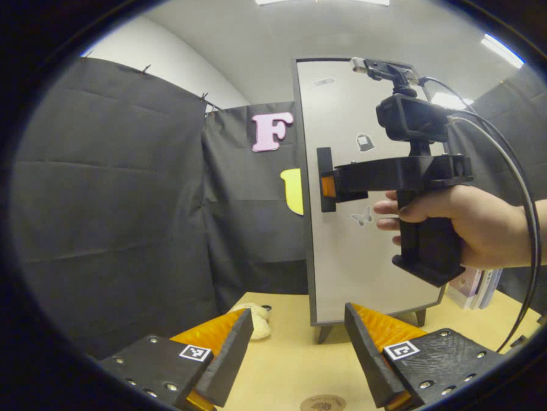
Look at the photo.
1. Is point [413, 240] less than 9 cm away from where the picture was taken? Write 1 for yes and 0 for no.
0
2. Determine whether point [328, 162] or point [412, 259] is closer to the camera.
Point [412, 259]
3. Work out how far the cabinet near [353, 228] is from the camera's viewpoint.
39.0 cm
